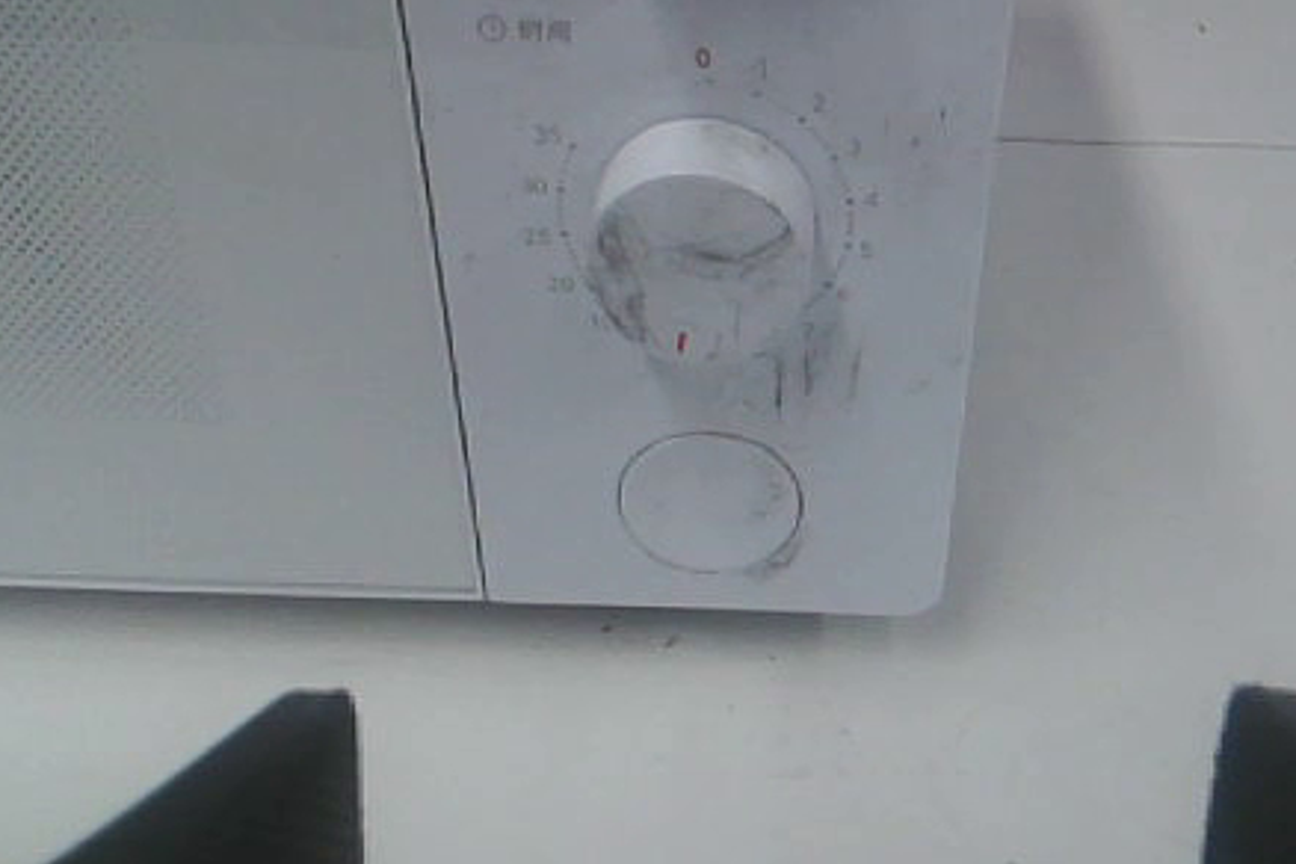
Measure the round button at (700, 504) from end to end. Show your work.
Real size ~ 3.6 cm
Opposite edges: (619, 504), (803, 504)
Size in pixels = 803 - 619 = 184 px
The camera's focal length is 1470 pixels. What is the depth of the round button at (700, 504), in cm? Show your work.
Depth = focal length * real size / size in pixels = 1470 * 3.6 / 184 = 28.8 cm
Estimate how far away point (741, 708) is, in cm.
30.5
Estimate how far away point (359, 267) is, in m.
0.26
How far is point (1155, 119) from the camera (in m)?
0.53
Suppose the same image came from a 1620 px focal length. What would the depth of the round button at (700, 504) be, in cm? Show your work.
Depth = focal length * real size / size in pixels = 1620 * 3.6 / 184 = 31.7 cm
